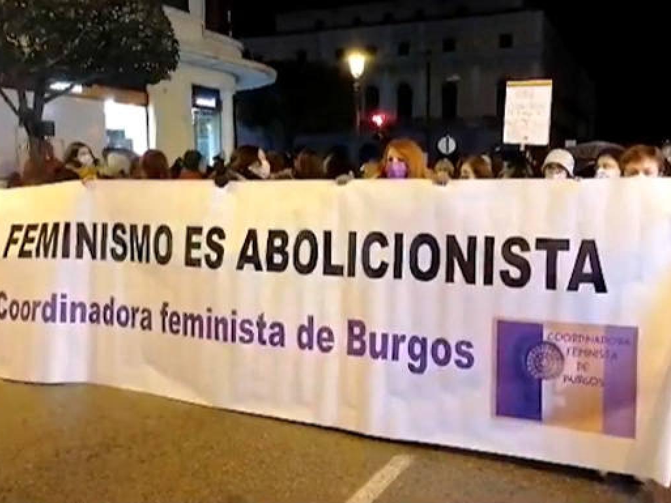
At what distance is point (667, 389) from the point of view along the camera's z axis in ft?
12.8

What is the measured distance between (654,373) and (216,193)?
2.69 metres

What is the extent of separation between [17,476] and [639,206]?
3294 mm

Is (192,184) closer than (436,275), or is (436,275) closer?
(436,275)

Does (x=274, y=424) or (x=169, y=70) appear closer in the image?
(x=274, y=424)

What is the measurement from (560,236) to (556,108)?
61674 mm

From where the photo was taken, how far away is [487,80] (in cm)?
5805

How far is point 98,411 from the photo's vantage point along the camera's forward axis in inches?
199

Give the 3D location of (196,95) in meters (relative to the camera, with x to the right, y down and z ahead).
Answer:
(-3.18, -3.59, 18.92)

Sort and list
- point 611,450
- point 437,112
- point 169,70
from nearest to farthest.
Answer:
point 611,450
point 169,70
point 437,112

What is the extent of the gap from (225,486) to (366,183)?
179 cm

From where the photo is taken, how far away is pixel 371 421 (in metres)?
4.56

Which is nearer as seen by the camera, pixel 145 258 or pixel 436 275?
pixel 436 275

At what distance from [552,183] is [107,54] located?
7632 mm

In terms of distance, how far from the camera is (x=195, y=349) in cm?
515

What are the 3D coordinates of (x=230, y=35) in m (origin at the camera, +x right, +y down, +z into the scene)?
(-2.83, -5.82, 22.21)

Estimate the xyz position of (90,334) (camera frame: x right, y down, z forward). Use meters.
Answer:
(-1.66, 0.56, 5.56)

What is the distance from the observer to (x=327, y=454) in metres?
4.33

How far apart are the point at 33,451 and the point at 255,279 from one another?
1.54m

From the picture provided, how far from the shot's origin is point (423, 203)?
4446 millimetres

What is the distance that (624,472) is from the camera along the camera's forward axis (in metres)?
3.97

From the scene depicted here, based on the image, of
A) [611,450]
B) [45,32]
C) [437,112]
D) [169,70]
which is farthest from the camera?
[437,112]

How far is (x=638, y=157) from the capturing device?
5.14 m
